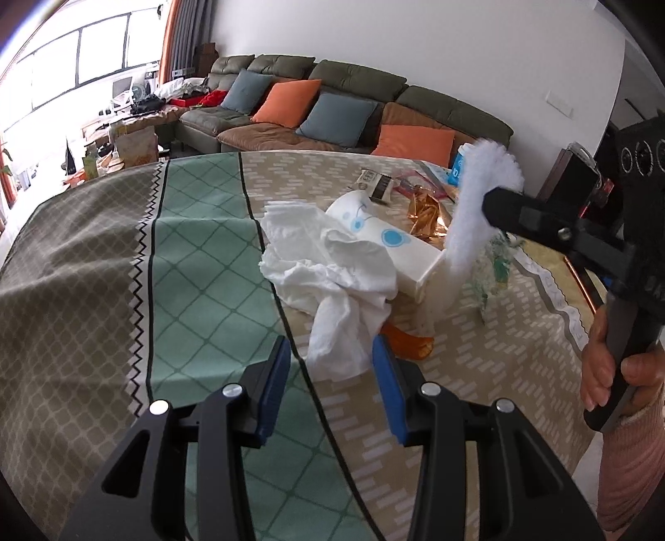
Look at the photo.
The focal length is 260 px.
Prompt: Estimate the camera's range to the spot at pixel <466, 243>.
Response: 11.0 cm, roughly.

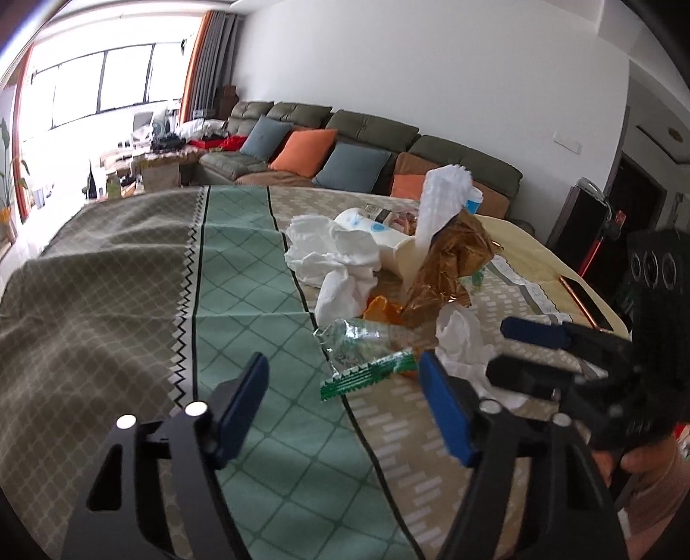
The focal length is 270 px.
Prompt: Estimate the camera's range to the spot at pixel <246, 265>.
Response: 22.4 cm, roughly.

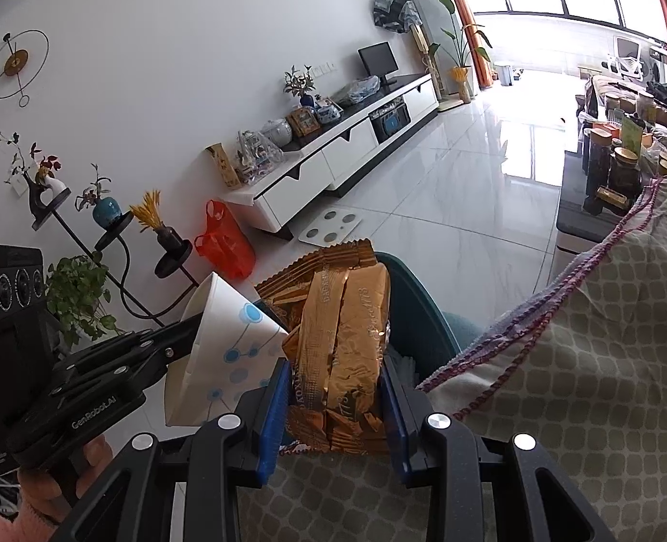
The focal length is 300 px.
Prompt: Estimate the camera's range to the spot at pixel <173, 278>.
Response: 149.3 cm, roughly.

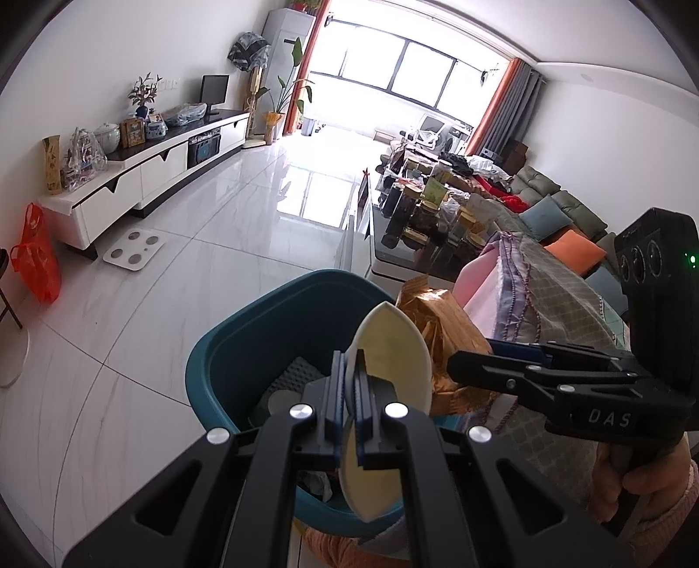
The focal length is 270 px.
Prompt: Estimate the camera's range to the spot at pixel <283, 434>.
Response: 7.0 cm, roughly.

